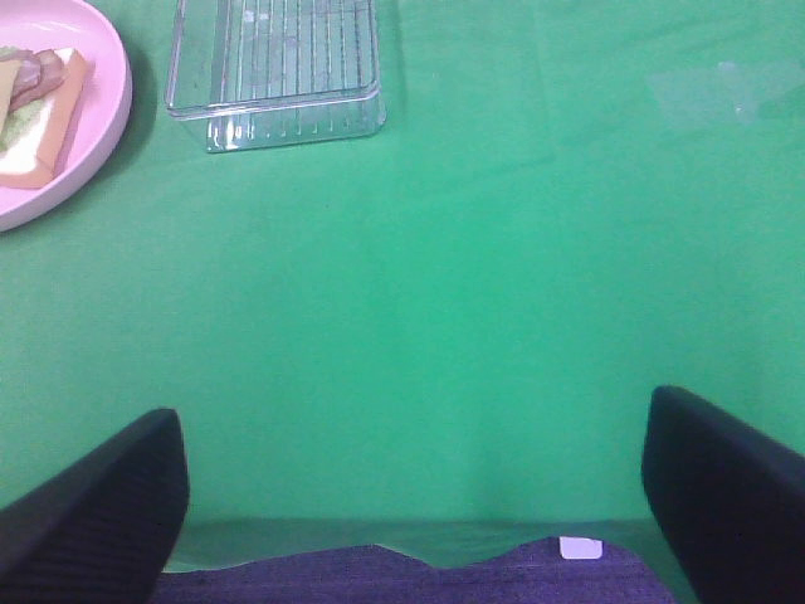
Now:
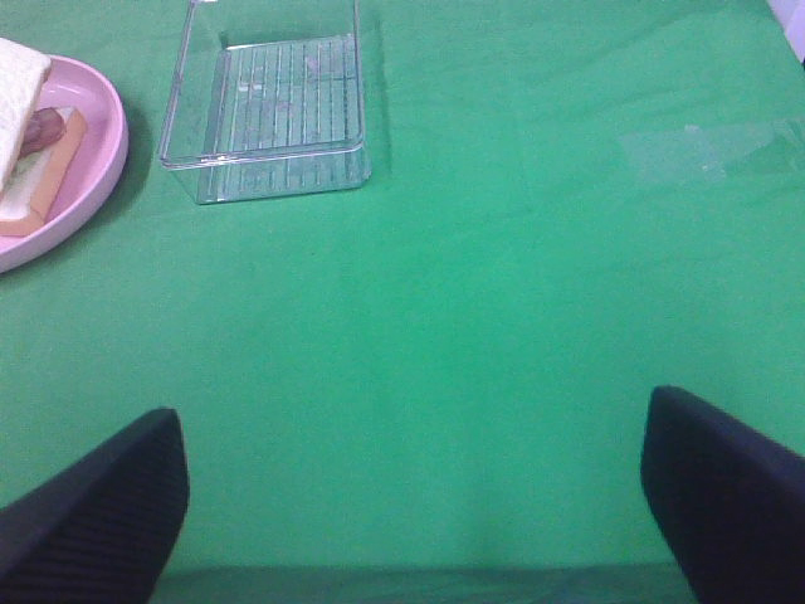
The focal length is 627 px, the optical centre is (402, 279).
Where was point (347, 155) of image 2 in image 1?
[361, 103]
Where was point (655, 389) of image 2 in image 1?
[675, 349]
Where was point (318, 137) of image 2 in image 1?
[330, 78]
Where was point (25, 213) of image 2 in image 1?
[34, 165]
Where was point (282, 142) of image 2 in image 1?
[291, 85]
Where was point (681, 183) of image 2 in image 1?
[712, 127]
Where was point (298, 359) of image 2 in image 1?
[316, 317]
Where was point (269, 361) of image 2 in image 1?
[287, 320]
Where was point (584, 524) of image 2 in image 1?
[598, 482]
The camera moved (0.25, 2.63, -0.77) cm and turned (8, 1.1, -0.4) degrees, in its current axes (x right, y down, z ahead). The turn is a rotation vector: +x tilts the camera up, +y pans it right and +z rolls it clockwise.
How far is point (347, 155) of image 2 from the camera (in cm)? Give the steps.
In image 1: (361, 103)
Lens distortion: small
Without the rotation = (361, 103) rotated by (-8, -1.1, 0.4) degrees = (351, 194)
Parallax in y = 194 - 155 = 39 px
Pixels from centre = 194 - 279 = -85 px
Depth = (focal length * move down - pixels from centre * move ahead) / parallax = (627 * 2.63 - (-85) * (-0.77)) / 39 = (1649.01 - 65.45) / 39 = 1583.56 / 39 = 40.6 cm
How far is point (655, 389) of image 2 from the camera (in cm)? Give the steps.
In image 1: (675, 349)
Lens distortion: small
Without the rotation = (675, 349) rotated by (-8, -1.1, 0.4) degrees = (667, 441)
Parallax in y = 441 - 389 = 52 px
Pixels from centre = 441 - 279 = 162 px
Depth = (focal length * move down - pixels from centre * move ahead) / parallax = (627 * 2.63 - 162 * (-0.77)) / 52 = (1649.01 - (-124.74)) / 52 = 1773.75 / 52 = 34.1 cm
